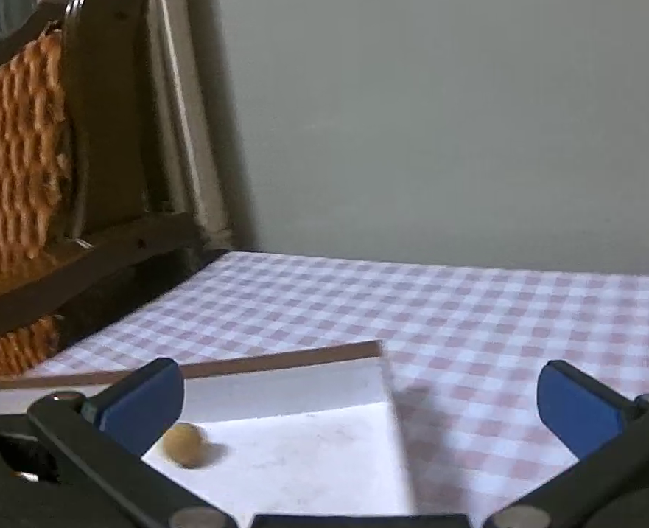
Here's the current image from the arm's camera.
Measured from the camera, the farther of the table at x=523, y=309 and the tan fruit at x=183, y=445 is the table.
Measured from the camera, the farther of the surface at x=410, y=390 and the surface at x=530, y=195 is the surface at x=530, y=195.
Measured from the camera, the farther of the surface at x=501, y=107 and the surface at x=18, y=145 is the surface at x=18, y=145.
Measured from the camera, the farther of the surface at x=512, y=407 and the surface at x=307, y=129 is the surface at x=307, y=129.
